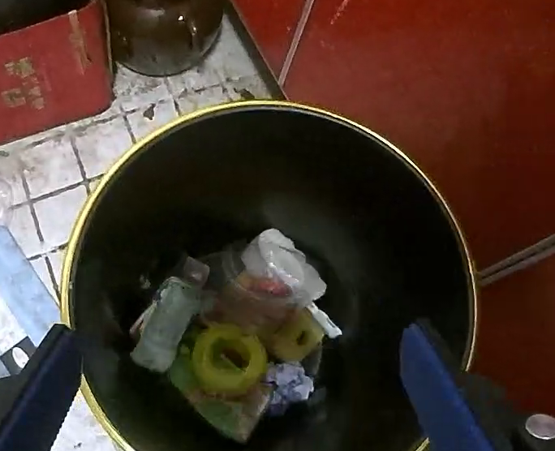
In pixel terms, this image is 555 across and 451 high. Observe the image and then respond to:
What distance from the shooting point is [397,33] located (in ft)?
1.538

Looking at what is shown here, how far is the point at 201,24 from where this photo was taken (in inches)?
30.53

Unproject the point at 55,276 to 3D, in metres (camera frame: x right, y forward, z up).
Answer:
(-0.343, 0.719, -0.082)

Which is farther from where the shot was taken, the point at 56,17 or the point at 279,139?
the point at 56,17

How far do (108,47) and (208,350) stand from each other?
22.21 inches

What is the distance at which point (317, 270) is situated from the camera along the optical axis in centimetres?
47.7

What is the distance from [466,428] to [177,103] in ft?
2.808

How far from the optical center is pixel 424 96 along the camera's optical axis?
1.553ft

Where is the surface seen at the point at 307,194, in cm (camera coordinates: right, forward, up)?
(2.4, 40.6, 2.5)

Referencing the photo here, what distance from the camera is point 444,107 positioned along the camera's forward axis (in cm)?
45.3

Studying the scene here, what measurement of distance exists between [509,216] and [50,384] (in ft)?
1.405

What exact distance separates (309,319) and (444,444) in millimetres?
398

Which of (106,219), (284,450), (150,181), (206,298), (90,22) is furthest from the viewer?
(90,22)

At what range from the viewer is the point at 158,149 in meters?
0.294

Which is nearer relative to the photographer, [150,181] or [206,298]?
[150,181]

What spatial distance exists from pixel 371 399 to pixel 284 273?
5.65 inches

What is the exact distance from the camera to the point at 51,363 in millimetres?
90

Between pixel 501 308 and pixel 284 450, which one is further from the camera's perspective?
pixel 501 308

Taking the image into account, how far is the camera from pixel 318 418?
1.367ft

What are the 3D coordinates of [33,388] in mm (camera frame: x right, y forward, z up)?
(-45, 82, -31)

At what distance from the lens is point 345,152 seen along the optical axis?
1.116ft

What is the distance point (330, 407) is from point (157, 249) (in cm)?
20.9

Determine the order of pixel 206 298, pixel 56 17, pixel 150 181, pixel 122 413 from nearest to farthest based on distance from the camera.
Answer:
pixel 122 413, pixel 150 181, pixel 206 298, pixel 56 17
